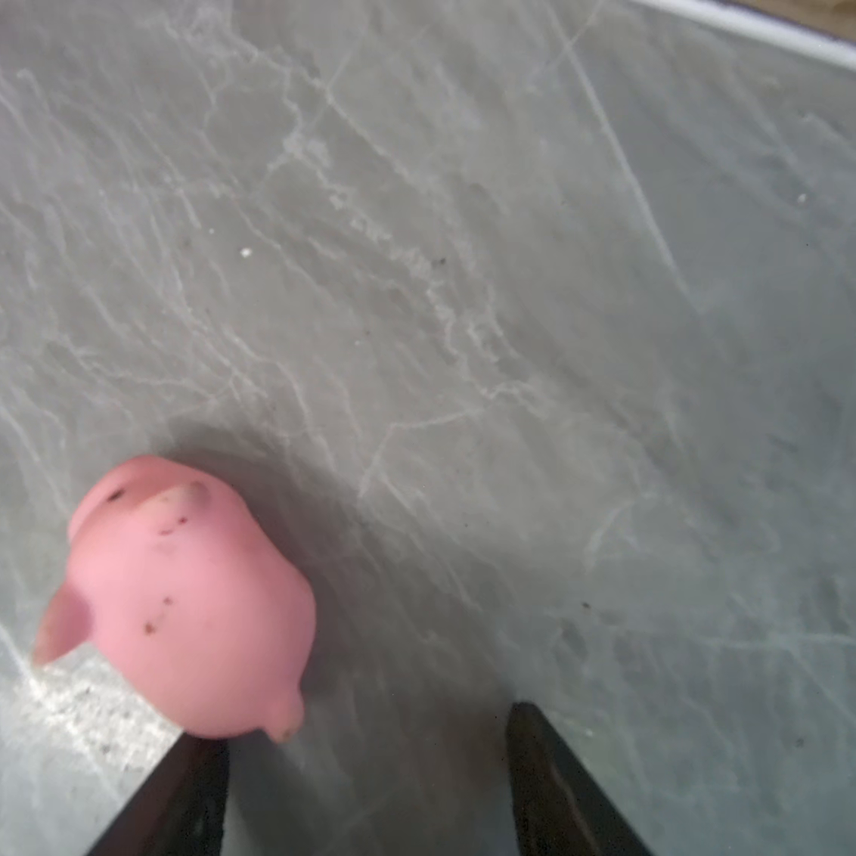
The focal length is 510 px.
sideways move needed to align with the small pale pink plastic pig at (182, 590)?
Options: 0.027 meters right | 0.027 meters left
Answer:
0.027 meters left
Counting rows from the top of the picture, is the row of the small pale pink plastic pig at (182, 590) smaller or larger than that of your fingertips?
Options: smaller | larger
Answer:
smaller
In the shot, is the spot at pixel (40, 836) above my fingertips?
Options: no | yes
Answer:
no
